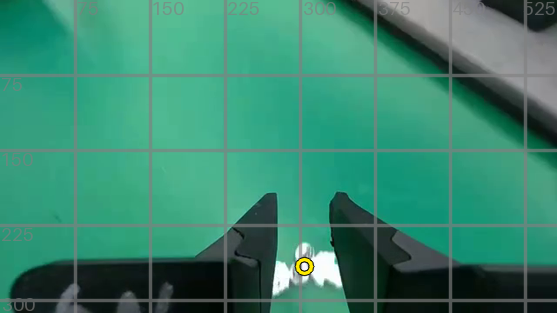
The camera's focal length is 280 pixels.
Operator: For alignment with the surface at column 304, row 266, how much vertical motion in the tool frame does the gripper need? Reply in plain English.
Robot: Aligning the fingers with the surface at column 304, row 266, as seen in the wrist camera, takes a vertical move of 3.3 in down.
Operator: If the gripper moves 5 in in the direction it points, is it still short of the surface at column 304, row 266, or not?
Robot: No
